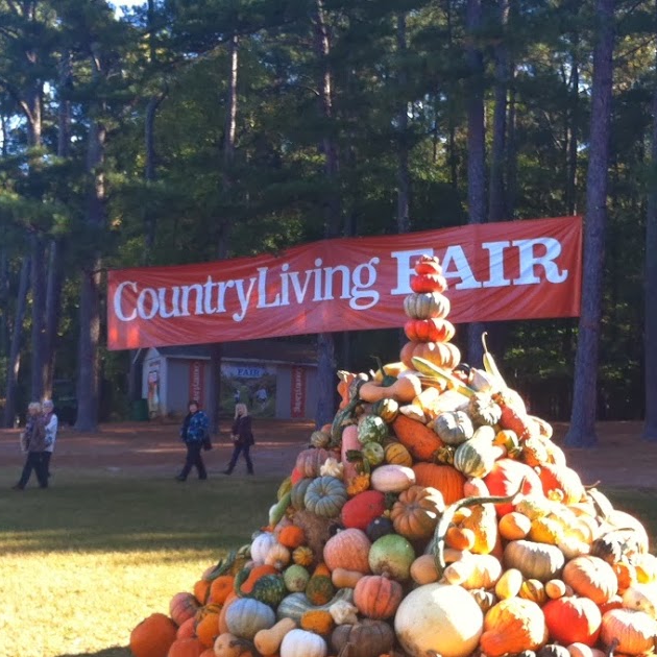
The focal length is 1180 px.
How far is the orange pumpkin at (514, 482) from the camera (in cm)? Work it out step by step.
Edge pixels: (489, 493), (535, 471)
Physical span ≈ 26.7 cm
Span in the image = √((535 − 489)² + (493 − 471)²) = 51 px
Distance from the camera = focal length × physical span / span in the image = 1180 × 26.7 / 51 = 617.8 cm
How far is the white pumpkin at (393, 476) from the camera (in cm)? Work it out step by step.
Edge pixels: (370, 478), (416, 478)
Physical span ≈ 23.5 cm
Span in the image = 416 − 370 = 46 px
Distance from the camera = focal length × physical span / span in the image = 1180 × 23.5 / 46 = 602.8 cm
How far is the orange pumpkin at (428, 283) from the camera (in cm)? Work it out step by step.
Edge pixels: (410, 283), (447, 284)
Physical span ≈ 22.0 cm
Span in the image = √((447 − 410)² + (284 − 283)²) = 37 px
Distance from the camera = focal length × physical span / span in the image = 1180 × 22.0 / 37 = 701.6 cm
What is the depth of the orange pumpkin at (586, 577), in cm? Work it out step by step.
Edge pixels: (562, 579), (618, 579)
Physical span ≈ 26.6 cm
Span in the image = 618 − 562 = 56 px
Distance from the camera = focal length × physical span / span in the image = 1180 × 26.6 / 56 = 560.5 cm
